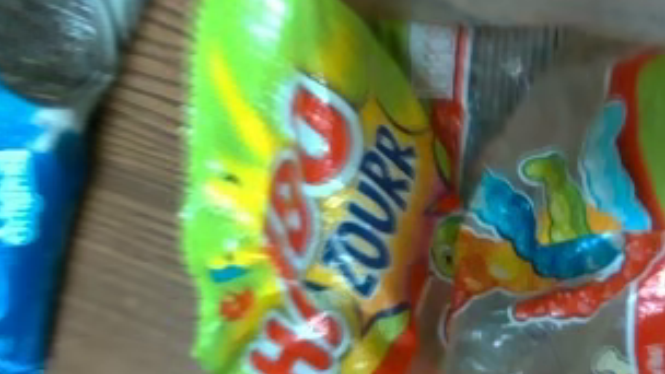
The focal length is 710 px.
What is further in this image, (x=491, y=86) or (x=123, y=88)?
(x=123, y=88)

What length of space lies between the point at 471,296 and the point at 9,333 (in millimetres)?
157

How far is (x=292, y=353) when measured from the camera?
0.16 m

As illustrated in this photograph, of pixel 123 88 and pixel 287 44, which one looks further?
pixel 123 88

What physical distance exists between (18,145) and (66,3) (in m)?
0.04

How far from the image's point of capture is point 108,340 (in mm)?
246

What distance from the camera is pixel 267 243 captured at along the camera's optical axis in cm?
16.0

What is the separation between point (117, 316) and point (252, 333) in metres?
0.10

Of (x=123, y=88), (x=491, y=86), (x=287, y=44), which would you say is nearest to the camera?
(x=287, y=44)

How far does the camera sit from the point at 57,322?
0.823 feet

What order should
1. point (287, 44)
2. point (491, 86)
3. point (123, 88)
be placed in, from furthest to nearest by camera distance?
point (123, 88)
point (491, 86)
point (287, 44)

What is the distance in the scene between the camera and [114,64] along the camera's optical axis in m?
0.20

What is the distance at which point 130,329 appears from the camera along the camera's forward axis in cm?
24.2

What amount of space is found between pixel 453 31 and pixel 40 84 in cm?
10.8

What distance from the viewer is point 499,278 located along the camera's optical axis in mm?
155

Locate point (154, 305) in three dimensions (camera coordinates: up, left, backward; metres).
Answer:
(-0.040, 0.061, -0.236)

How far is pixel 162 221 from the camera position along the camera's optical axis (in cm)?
22.7

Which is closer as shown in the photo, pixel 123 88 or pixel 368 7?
pixel 368 7

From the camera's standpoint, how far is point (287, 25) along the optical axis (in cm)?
14.6

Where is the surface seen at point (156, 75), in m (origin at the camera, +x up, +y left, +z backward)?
(0.033, 0.053, -0.215)

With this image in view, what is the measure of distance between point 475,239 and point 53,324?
0.549 feet

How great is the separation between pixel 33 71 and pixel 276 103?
0.08 m

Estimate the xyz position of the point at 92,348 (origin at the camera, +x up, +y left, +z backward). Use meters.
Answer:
(-0.058, 0.087, -0.249)
